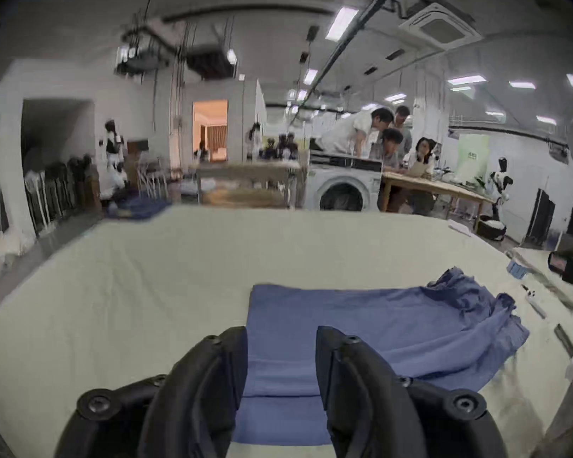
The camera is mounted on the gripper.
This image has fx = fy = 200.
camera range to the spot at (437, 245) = 66.5 centimeters
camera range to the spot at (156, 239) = 56.4 centimeters
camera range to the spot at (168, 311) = 30.7 centimeters
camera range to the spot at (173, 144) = 499.4 centimeters
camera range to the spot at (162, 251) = 49.9 centimeters
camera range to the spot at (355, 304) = 36.6 centimeters
